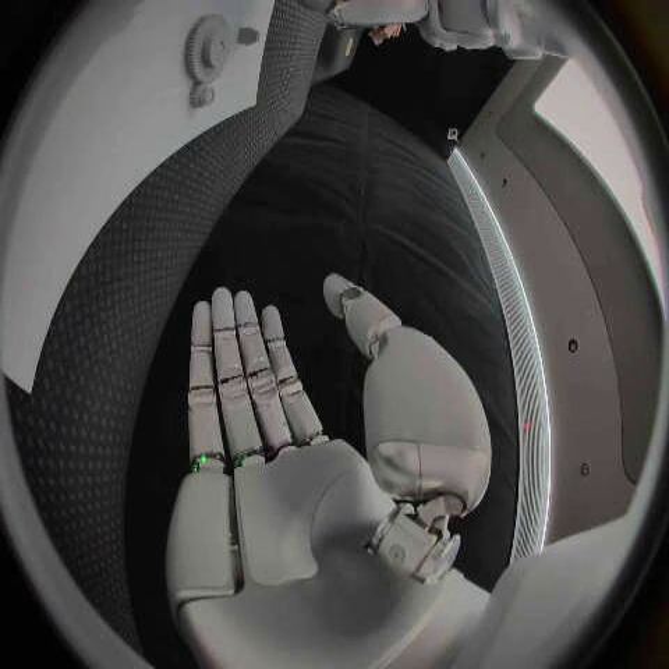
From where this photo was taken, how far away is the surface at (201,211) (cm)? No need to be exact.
21 cm
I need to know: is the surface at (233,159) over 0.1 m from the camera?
yes
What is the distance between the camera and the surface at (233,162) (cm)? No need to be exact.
25 cm
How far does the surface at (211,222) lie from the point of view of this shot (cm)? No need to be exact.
25 cm
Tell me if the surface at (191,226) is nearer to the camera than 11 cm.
no
